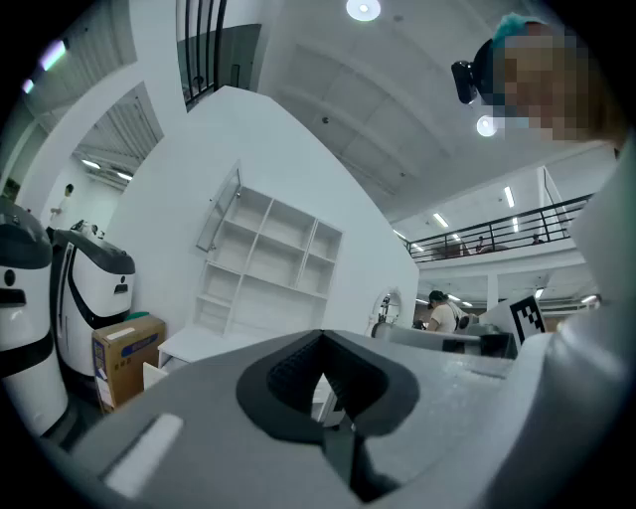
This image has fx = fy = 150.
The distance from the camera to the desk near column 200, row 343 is 68 centimeters.
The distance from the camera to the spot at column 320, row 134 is 382 centimeters.
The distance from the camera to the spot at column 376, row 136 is 360 centimeters.
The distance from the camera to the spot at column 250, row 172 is 129 centimeters.
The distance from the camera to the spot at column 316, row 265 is 144 centimeters.
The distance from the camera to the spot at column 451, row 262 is 310 centimeters.
